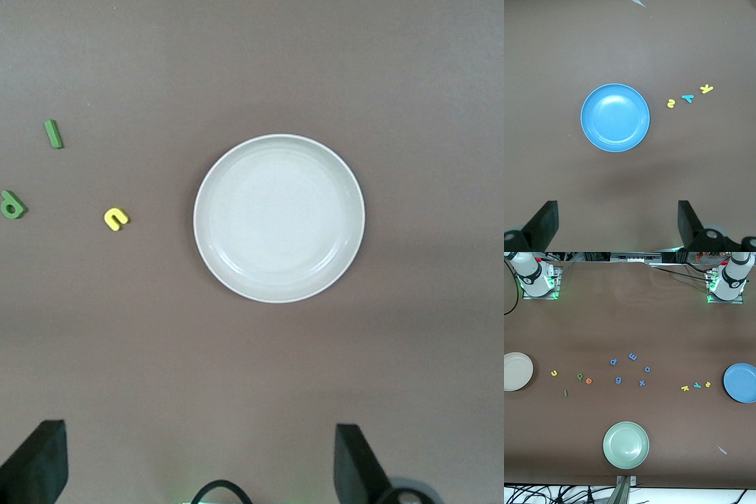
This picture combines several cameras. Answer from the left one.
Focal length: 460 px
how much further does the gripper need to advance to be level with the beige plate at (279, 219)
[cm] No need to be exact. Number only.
39
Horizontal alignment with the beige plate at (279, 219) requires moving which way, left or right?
right
